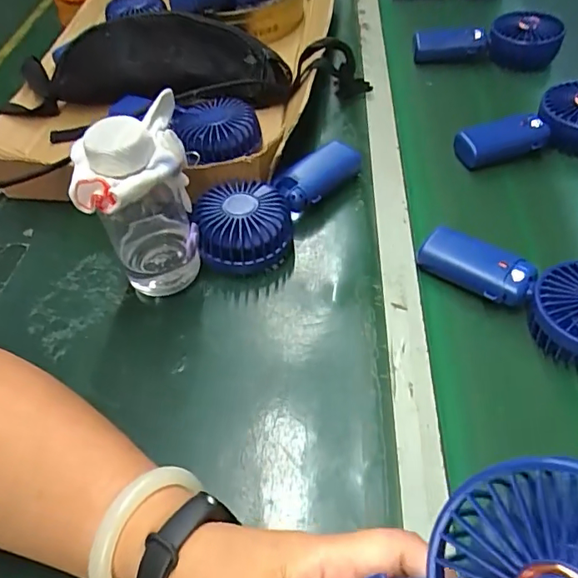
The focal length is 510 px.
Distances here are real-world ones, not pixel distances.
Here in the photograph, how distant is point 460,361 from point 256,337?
21.5 cm

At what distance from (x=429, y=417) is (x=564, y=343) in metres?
0.114

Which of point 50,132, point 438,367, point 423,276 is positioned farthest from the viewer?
point 50,132

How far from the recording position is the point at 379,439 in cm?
34.8

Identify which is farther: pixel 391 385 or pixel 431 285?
pixel 431 285

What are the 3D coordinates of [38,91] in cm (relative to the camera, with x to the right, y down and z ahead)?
(-29.2, -23.1, 59.0)

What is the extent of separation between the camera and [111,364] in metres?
0.405

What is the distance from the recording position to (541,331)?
38.3cm

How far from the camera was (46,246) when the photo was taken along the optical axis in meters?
0.479

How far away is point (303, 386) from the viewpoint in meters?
0.381

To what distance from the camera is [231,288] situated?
1.467 feet

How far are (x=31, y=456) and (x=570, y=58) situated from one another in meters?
1.196

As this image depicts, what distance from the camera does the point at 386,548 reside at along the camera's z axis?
222 millimetres

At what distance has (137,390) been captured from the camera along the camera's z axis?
1.281ft

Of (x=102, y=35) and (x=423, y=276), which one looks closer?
(x=423, y=276)

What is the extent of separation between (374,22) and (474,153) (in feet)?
0.992

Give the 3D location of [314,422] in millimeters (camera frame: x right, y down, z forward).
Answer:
(18, 96, 362)

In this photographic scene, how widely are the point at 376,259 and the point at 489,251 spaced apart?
0.314 feet

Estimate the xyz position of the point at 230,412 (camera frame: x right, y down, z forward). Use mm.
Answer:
(-44, 92, 378)

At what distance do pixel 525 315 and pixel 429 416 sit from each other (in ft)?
0.413

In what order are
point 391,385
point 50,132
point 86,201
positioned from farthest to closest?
point 50,132
point 391,385
point 86,201

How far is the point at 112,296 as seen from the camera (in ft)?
1.451

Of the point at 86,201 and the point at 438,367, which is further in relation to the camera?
the point at 438,367
